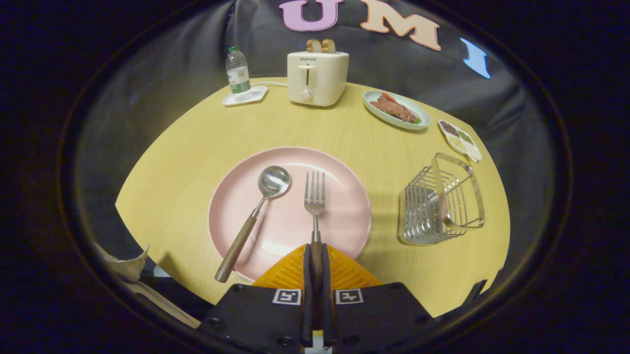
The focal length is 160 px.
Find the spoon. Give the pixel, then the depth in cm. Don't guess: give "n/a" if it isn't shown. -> (274, 182), 23 cm
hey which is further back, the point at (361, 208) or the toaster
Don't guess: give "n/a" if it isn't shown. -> the toaster
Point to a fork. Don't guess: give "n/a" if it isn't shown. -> (315, 197)
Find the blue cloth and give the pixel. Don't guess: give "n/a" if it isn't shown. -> n/a
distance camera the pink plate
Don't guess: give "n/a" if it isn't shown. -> 21 cm
